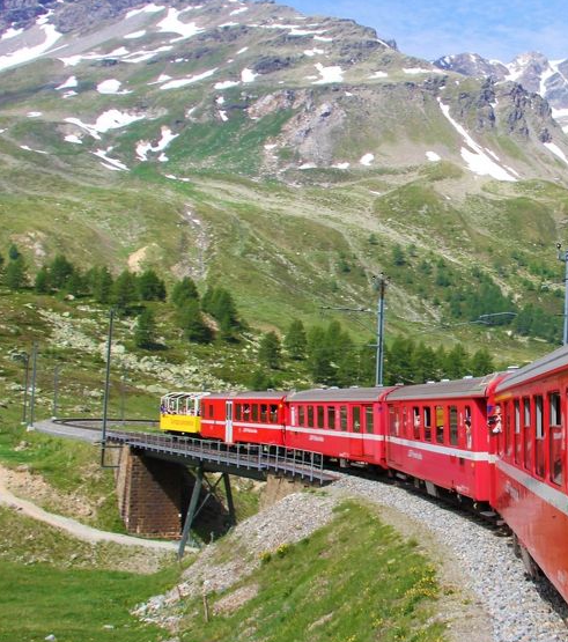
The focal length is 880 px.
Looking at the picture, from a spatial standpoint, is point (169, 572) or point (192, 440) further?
point (192, 440)

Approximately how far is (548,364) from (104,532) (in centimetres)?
3994

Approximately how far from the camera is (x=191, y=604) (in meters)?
30.3

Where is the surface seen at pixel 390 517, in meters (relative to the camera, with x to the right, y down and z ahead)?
(3.07, 5.69, 25.44)

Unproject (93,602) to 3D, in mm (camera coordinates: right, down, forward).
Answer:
(-7530, 11097, 34465)

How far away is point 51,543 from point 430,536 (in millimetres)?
27470

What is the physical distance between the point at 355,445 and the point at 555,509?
2437cm

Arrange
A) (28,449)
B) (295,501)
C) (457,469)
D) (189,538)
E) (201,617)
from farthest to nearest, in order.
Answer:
(28,449) → (189,538) → (295,501) → (201,617) → (457,469)

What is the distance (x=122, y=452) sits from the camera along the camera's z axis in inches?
2100

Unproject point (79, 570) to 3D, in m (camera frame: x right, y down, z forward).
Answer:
(-9.58, 11.70, 40.86)

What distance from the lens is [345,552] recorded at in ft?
80.5

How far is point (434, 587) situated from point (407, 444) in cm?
1294

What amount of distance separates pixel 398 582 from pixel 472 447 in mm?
4755

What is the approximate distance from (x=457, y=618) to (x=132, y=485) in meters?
39.3

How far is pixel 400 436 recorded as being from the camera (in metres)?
30.2

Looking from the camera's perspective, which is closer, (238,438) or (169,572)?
(169,572)

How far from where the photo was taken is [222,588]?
2964 centimetres

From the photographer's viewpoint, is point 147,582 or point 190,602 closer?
point 190,602

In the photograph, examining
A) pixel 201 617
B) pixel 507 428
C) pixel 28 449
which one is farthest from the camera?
pixel 28 449

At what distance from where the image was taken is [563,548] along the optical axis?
414 inches

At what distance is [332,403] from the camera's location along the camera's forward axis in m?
37.3

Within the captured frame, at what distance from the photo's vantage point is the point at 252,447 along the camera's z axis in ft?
158

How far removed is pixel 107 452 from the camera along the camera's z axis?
54.3 metres
